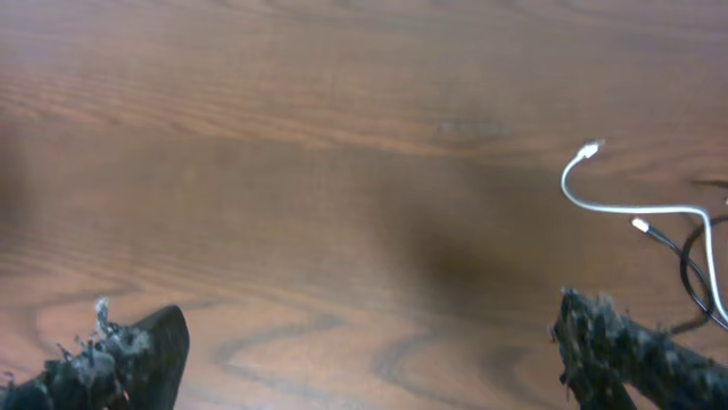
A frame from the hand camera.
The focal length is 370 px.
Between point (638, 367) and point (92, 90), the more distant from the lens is point (92, 90).
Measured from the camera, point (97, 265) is 35.5 centimeters away.
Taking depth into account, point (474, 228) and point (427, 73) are 20.3 centimeters apart.
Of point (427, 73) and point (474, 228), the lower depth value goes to point (474, 228).
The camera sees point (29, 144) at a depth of 42.1 centimeters.
